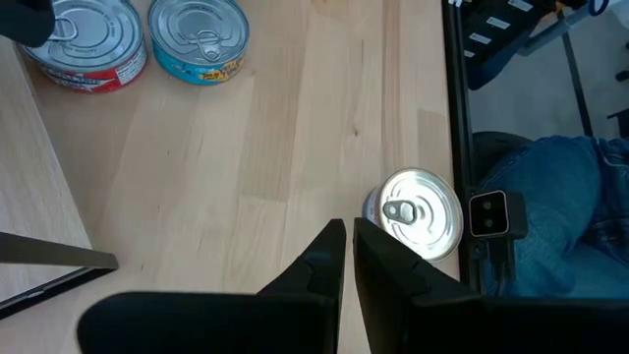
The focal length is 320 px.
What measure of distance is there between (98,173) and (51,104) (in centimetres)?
6.7

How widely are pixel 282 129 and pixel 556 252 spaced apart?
355 millimetres

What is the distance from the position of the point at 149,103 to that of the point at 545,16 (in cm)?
64.8

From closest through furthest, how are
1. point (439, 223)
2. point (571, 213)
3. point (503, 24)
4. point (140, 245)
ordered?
point (140, 245) → point (439, 223) → point (571, 213) → point (503, 24)

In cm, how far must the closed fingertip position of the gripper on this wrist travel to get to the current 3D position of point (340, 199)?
19.4

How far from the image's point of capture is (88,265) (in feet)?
0.592

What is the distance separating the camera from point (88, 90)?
0.838 ft

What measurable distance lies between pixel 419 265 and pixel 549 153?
0.592 metres

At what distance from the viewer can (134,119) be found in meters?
0.264

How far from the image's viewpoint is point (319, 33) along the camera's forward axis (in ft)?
1.171

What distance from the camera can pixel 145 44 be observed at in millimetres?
278

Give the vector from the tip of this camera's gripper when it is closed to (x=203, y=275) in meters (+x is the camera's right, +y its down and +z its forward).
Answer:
(-0.098, 0.055, 0.136)

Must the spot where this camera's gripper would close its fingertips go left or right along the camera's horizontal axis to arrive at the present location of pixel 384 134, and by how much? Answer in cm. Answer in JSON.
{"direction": "right", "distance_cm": 6.3}

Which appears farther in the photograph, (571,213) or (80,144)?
(571,213)

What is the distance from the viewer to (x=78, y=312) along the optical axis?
215 millimetres

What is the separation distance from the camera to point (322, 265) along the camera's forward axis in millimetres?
73

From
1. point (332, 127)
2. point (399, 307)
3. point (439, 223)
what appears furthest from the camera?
point (332, 127)

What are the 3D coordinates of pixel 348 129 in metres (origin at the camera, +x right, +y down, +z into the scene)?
(0.032, -0.053, 0.331)

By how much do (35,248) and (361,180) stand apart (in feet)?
0.808

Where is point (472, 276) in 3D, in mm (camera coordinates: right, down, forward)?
(153, 95, 313)

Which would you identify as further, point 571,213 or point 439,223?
point 571,213

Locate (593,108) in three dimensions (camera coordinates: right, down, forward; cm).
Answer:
(142.2, -37.0, 162.3)

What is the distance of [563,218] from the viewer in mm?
397

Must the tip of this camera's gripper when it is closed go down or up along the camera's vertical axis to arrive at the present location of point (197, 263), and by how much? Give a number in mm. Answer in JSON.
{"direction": "down", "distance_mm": 45}

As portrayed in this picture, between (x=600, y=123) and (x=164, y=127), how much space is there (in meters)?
2.081

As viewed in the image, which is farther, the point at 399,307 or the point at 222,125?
the point at 222,125

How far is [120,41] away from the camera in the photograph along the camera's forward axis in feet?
0.813
